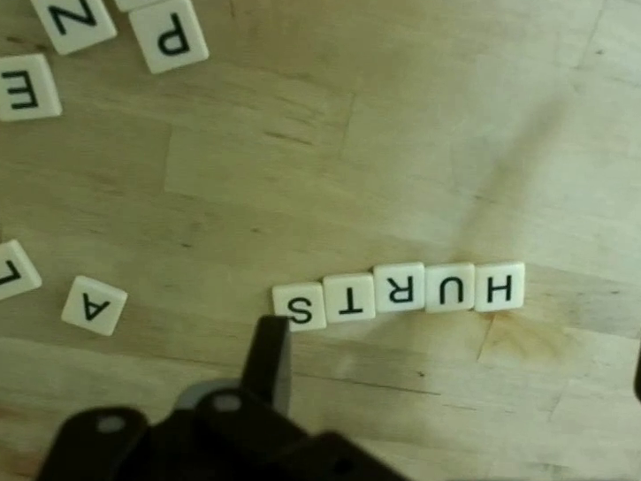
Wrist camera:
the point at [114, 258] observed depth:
23.1 centimetres.
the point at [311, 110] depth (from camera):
21.3 centimetres.
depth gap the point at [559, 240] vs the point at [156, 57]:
3.7 centimetres.
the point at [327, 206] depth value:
22.7 centimetres.
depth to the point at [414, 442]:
27.3 centimetres.
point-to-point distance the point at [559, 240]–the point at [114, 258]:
16.1 centimetres.
